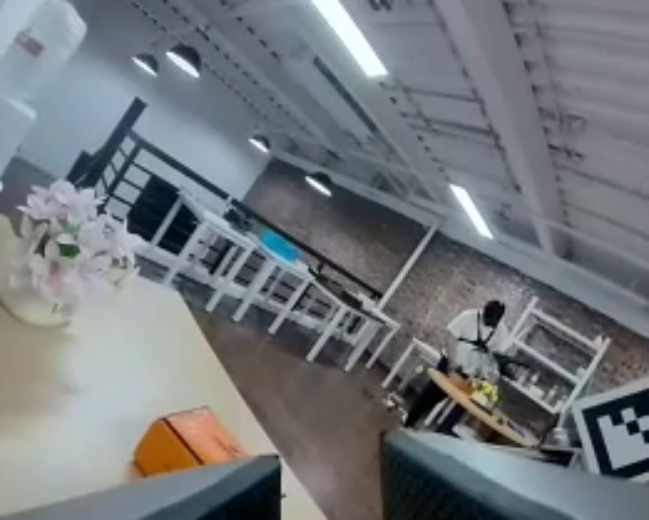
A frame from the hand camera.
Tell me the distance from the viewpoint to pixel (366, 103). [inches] Pixel (366, 103) sits about 158.9 in away.
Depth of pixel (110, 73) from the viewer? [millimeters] Close to 4203 mm.
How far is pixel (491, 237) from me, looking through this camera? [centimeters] About 464.1 cm from the camera.
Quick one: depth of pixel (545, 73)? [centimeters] Its depth is about 230.2 cm.
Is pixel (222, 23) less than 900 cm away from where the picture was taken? yes
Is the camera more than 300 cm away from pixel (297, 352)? yes
